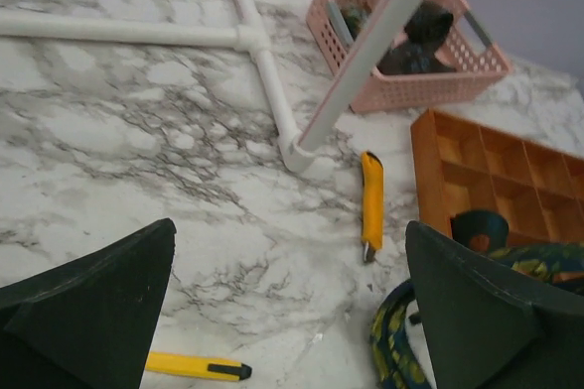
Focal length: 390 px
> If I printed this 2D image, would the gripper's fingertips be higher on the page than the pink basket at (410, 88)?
no
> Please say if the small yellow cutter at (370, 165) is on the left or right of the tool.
right
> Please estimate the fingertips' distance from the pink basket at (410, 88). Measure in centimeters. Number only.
45.0
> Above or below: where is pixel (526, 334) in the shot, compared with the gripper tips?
below
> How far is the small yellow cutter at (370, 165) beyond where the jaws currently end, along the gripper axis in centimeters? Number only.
25.1
